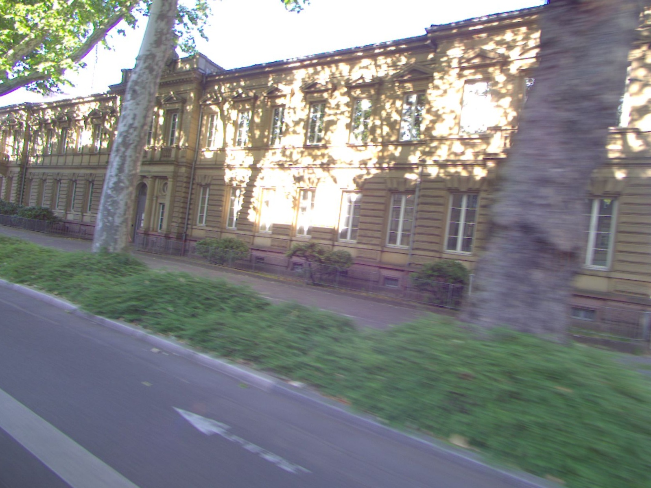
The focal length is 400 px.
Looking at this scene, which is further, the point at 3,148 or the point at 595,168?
the point at 3,148

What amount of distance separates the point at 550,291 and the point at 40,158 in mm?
42236

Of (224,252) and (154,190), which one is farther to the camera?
(154,190)

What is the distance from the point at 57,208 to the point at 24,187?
530 cm

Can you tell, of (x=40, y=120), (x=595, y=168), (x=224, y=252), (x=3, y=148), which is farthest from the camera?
(x=3, y=148)

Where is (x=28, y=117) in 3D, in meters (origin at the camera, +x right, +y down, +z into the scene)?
(-25.94, -10.62, 37.09)

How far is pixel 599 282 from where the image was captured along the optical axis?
12266 mm

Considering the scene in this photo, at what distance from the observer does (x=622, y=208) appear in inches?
470

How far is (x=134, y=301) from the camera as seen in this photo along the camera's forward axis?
6.55 m

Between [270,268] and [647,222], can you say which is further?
[270,268]

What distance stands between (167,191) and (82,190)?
11.6 meters

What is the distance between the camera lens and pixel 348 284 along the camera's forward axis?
17.6 meters

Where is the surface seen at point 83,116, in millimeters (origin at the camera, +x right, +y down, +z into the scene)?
(-18210, -9259, 31718)

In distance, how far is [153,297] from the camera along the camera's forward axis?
6458 millimetres

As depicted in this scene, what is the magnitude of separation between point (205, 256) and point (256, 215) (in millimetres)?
3626

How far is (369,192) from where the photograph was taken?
17521mm

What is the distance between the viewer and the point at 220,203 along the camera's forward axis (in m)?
22.8

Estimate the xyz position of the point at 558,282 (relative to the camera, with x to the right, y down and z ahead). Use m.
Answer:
(2.51, 0.40, 4.19)

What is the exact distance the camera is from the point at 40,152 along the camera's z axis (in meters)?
36.0

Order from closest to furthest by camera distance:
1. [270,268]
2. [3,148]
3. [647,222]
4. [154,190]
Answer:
[647,222]
[270,268]
[154,190]
[3,148]

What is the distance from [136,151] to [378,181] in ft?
32.8

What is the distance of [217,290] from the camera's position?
6.92m

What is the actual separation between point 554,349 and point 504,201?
1.58 meters
